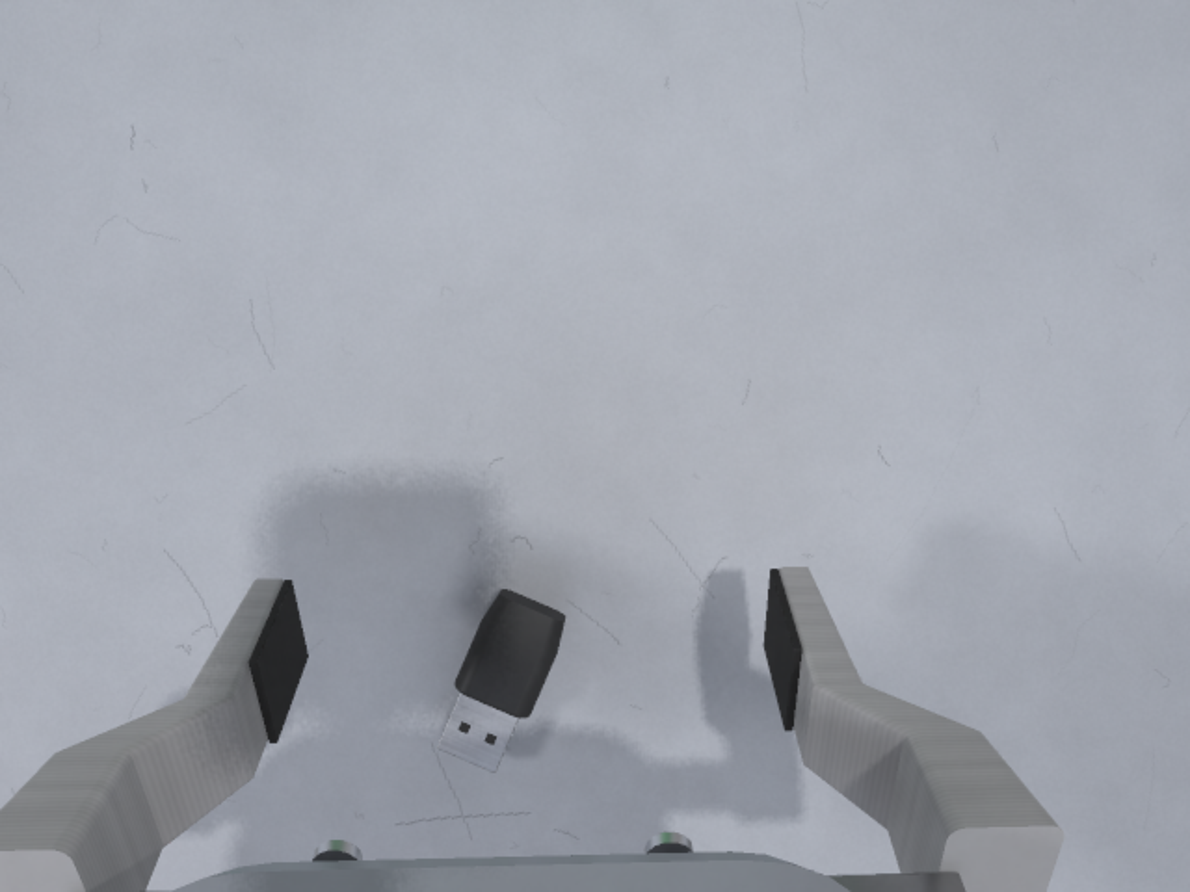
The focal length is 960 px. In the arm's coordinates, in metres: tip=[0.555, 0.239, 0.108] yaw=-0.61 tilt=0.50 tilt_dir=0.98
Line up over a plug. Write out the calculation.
Plug: pixel (501, 677)
Spot straight below the gripper: (544, 584)
Offset right in the picture ≈ -0.008 m
Offset up in the picture ≈ -0.015 m
Picture right, in the arm's axes = (cos(yaw), sin(yaw)) = (cos(-0.61), sin(-0.61)) = (0.820, -0.573)
Picture up, in the arm's axes = (-sin(yaw), cos(yaw)) = (0.573, 0.820)
Move = offset right × picture right + offset up × picture up = -0.008 × (0.820, -0.573) + (-0.015) × (0.573, 0.820) = (-0.015, -0.008) m
New position = tip + move = (0.555, 0.239) + (-0.015, -0.008) = (0.540, 0.231) m
Length of the move = √((-0.015)² + (-0.008)²) = 0.017 m
Lined up to begin with (within 0.02 m)? 0.017 < 0.02, so yes
